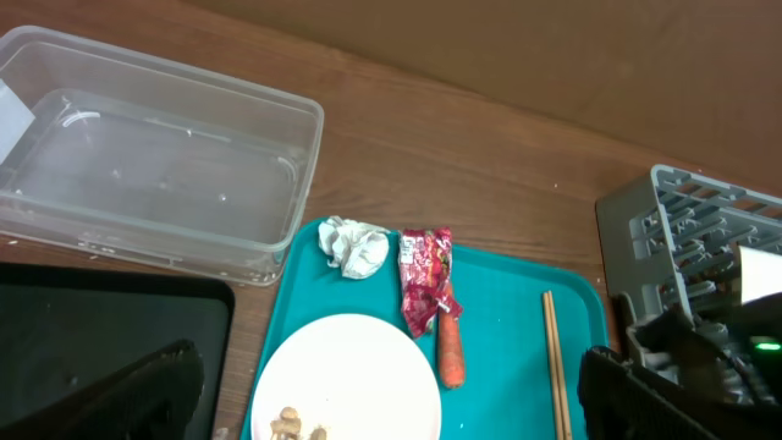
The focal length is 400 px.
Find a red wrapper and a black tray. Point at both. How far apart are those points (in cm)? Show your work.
Red wrapper: at (424, 243), depth ~ 47.7 cm
Black tray: at (88, 319), depth ~ 38.3 cm
Offset in the image plane ~ 34.2 cm
Depth offset = 47.7 - 38.3 = 9.4 cm
Straight-line distance = sqrt(offset in the image plane**2 + depth offset**2) = sqrt(34.2**2 + 9.4**2) = 35.5 cm
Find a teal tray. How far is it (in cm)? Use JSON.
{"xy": [501, 407], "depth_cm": 44.5}
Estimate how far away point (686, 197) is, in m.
0.59
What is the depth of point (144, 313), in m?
0.40
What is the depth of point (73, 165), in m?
0.44
